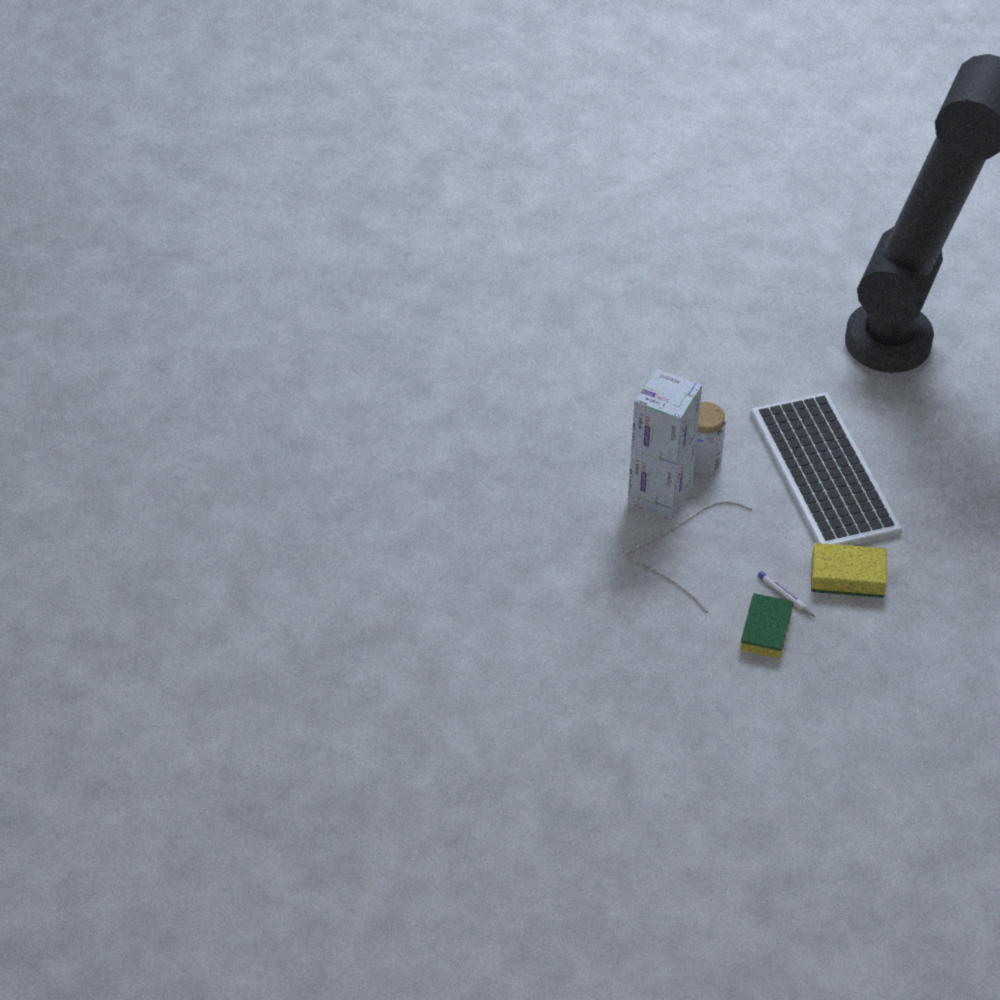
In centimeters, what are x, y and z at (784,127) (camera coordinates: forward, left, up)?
(418.3, -50.5, 66.1)

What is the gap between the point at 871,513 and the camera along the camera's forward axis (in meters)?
3.549

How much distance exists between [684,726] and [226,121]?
1521mm

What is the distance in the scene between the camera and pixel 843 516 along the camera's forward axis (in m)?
3.548

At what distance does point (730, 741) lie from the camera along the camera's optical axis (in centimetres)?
328.7

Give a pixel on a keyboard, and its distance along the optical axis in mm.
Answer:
(825, 471), 3606 mm

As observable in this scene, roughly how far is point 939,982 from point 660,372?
0.970 metres

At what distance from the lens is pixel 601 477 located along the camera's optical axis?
3.619m

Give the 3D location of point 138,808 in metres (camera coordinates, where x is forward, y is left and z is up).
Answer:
(3.207, 0.492, -0.420)

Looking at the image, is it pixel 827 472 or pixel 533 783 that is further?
pixel 827 472

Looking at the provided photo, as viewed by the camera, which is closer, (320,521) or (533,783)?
(533,783)

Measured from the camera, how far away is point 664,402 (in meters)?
3.414

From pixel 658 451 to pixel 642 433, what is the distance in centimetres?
3.7

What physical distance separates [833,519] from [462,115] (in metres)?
1.126

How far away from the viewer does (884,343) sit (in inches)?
148.19

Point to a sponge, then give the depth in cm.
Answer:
(849, 570), 345.2 cm

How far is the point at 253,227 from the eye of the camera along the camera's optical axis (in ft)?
13.117

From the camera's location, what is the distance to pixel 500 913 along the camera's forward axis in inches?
122.01

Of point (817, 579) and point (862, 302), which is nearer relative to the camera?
point (817, 579)
